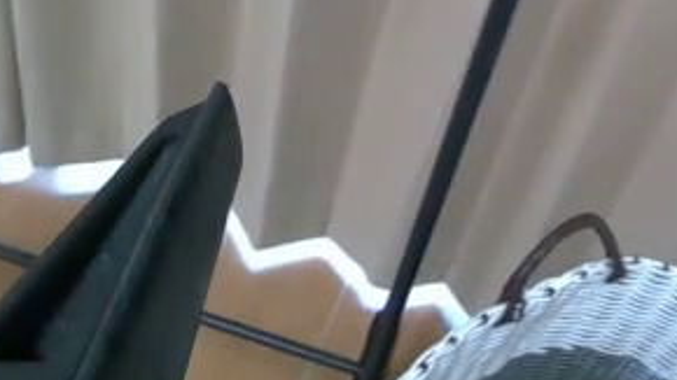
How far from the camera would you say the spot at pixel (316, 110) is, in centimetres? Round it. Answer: approx. 102cm
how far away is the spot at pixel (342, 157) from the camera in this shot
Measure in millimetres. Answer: approx. 1073mm
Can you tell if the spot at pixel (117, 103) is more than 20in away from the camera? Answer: yep
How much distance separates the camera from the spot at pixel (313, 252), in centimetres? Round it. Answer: approx. 117cm
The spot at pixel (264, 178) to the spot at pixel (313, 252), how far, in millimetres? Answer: approx. 144mm
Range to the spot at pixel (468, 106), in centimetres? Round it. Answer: approx. 62cm
